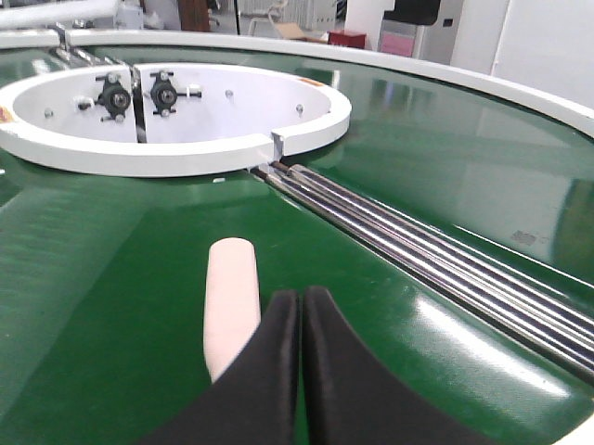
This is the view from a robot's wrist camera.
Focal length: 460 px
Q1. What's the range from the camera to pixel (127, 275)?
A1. 43.8cm

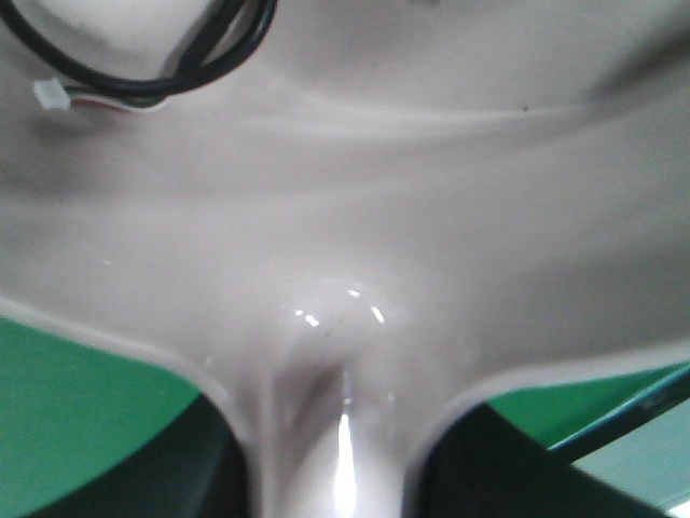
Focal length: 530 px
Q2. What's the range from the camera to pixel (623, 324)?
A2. 13.8cm

